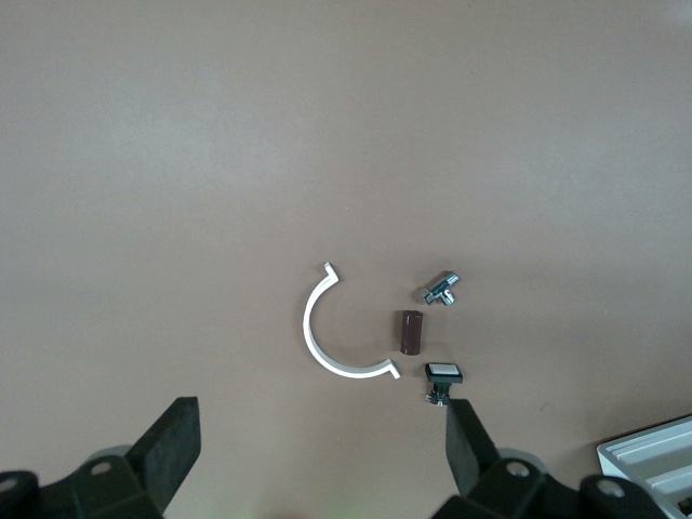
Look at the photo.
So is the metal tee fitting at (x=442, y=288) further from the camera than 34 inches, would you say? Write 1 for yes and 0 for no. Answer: 0
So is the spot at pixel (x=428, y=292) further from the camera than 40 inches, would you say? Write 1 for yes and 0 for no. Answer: 0
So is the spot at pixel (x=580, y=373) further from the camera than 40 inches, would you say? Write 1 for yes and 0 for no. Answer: 0
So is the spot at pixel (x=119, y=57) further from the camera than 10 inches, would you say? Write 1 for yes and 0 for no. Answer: 1
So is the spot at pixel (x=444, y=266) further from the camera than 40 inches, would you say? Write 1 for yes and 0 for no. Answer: 0
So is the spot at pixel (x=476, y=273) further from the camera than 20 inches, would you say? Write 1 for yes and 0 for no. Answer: 1
